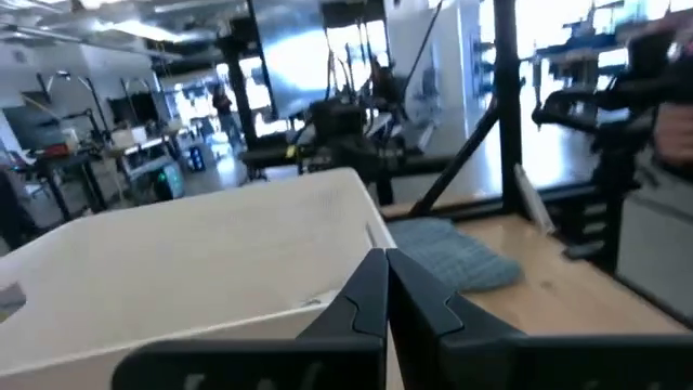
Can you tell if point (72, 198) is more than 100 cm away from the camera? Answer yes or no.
yes

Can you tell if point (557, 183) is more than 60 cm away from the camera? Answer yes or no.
yes

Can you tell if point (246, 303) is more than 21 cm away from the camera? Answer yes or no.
yes

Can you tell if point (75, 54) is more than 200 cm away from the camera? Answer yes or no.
yes

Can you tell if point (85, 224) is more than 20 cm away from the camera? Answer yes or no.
yes

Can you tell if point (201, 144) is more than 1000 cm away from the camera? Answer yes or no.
no

